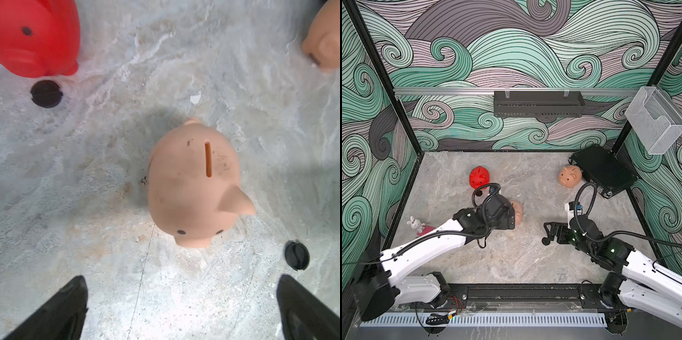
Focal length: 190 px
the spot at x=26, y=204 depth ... 23.7 cm.
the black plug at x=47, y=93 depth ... 26.2 cm.
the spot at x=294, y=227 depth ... 27.2 cm.
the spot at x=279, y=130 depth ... 30.6 cm.
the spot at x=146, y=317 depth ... 22.5 cm.
